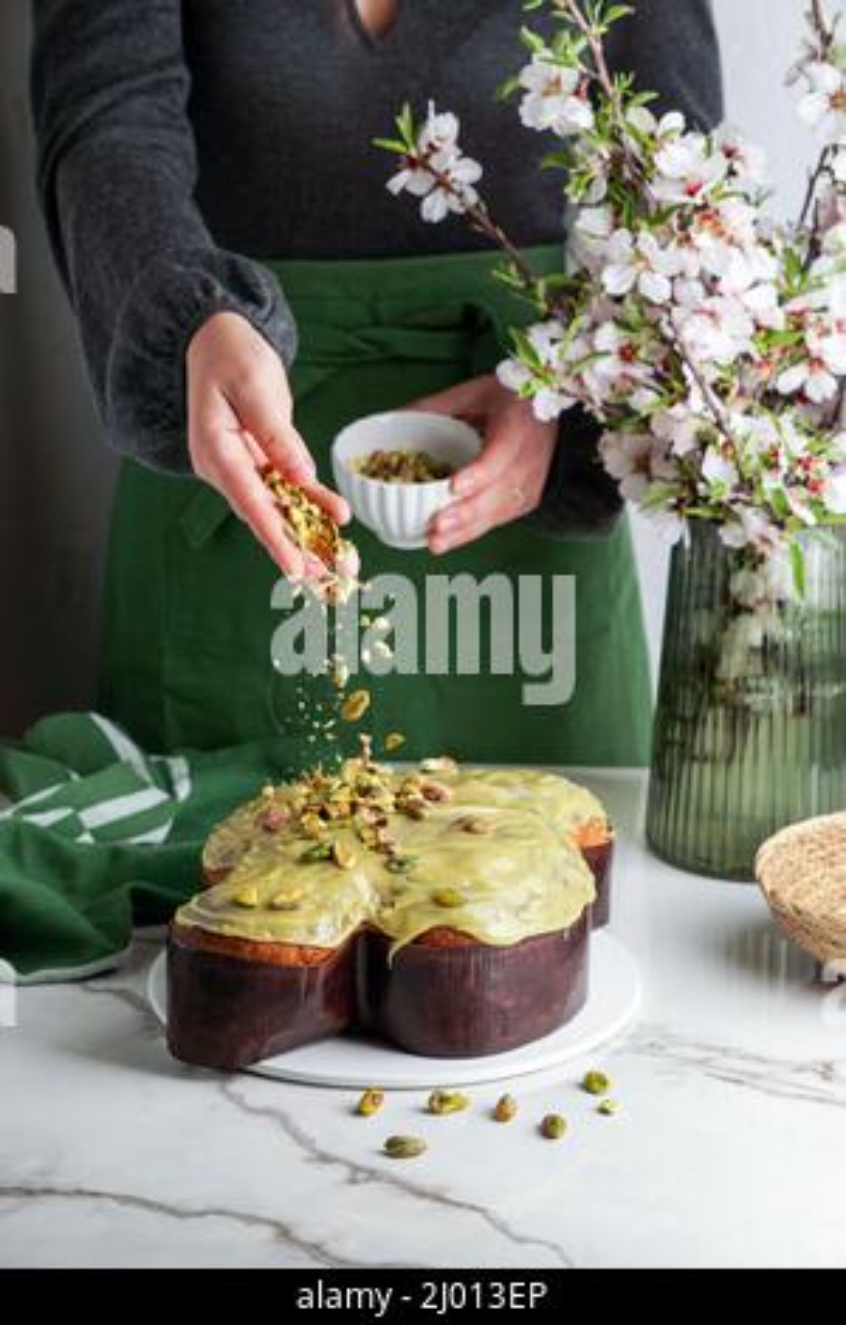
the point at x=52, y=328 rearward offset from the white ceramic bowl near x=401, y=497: 0.66 m
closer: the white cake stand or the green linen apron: the white cake stand
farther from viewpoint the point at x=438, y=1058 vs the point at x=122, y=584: the point at x=122, y=584
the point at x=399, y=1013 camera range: 1.68 m
